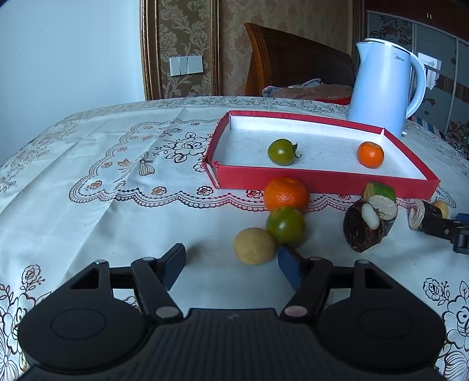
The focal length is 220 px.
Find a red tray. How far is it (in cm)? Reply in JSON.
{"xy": [322, 177], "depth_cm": 21.8}
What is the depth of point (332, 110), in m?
0.565
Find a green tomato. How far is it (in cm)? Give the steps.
Pixel: (282, 151)
Edges: (267, 154), (296, 150)
Size in the image = √((296 − 267)² + (154 − 150)²) = 29 px
Actual size ≈ 3.8 cm
Depth = focal length × actual size ÷ size in the image = 220 × 3.8 ÷ 29 = 28.8 cm
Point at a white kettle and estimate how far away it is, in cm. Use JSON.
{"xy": [384, 85], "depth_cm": 35.0}
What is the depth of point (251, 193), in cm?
23.6
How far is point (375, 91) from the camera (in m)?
0.368
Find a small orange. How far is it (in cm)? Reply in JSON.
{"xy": [370, 154], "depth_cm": 27.0}
